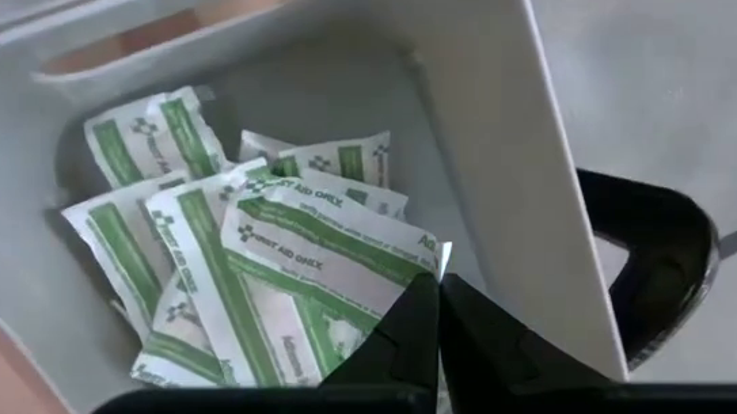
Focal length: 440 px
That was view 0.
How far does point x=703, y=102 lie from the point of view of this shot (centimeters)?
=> 113 cm
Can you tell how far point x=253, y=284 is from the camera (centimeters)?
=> 14 cm
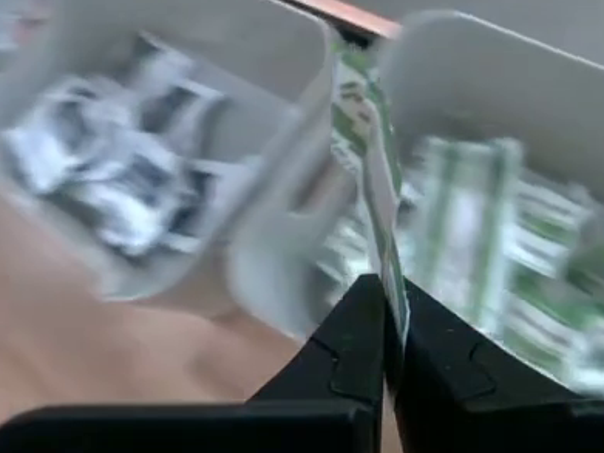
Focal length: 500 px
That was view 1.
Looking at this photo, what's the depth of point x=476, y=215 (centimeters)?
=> 19 cm
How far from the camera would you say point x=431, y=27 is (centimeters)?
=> 19 cm
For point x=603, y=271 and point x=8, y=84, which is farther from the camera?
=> point x=8, y=84
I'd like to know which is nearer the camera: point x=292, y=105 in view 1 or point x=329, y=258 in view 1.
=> point x=329, y=258 in view 1
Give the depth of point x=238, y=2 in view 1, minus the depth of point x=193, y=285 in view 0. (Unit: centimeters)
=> 10 cm
